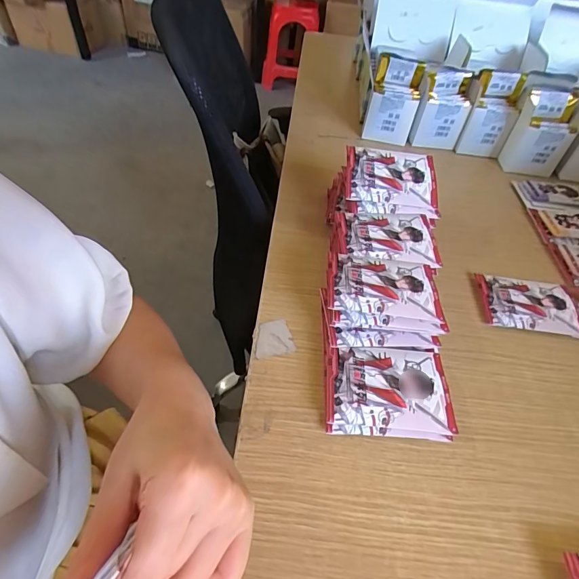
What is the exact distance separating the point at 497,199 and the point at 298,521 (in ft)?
1.743

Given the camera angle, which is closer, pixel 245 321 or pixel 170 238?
pixel 245 321

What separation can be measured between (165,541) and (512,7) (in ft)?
3.097

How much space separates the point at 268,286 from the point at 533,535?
0.297 m

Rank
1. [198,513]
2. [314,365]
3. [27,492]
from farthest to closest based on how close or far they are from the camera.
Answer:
[314,365] → [27,492] → [198,513]

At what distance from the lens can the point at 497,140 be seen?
2.119 ft

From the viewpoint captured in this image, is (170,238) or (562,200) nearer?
(562,200)

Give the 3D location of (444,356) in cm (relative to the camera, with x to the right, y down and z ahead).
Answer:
(14.8, 6.5, 37.5)

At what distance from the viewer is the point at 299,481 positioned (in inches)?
11.21

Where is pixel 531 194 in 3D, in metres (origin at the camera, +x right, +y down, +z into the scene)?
(0.356, -0.140, 0.576)

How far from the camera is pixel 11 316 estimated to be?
258mm

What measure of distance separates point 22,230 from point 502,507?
38.9 centimetres

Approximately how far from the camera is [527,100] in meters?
0.610

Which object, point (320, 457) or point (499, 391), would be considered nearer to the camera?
point (320, 457)

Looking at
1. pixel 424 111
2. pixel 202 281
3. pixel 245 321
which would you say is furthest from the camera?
pixel 202 281

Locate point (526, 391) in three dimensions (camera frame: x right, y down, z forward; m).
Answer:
(0.216, 0.093, 0.358)

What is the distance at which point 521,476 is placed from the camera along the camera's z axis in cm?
30.3

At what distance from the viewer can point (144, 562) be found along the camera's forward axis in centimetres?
16.1

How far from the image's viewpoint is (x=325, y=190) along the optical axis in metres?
0.543

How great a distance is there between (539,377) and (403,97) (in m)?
0.455

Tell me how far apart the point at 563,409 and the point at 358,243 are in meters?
0.236

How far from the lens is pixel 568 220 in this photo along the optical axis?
53.0 centimetres

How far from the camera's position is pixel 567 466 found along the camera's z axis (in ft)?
1.025
